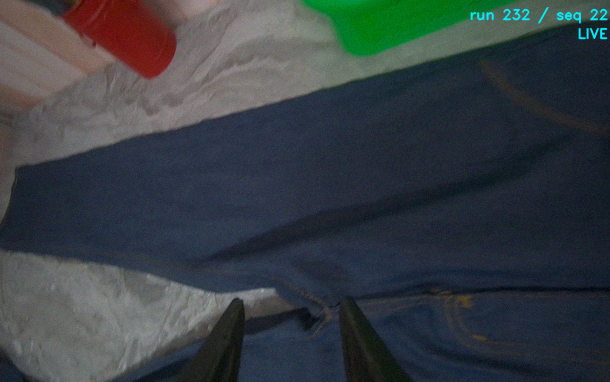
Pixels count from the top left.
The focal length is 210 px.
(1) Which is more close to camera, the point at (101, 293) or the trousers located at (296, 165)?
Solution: The trousers located at (296, 165).
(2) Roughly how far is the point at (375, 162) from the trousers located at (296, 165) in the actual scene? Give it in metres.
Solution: 0.082 meters.
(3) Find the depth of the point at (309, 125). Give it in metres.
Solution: 0.245 meters.
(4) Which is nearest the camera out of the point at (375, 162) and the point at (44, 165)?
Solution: The point at (375, 162).
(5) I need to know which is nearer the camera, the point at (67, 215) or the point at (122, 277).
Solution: The point at (122, 277).
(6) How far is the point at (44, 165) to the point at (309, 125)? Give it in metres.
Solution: 0.552 meters.
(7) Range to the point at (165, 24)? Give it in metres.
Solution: 0.346 meters.
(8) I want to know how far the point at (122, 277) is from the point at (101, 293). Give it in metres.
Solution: 0.047 meters.
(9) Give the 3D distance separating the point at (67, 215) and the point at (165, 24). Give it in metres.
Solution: 0.347 meters.
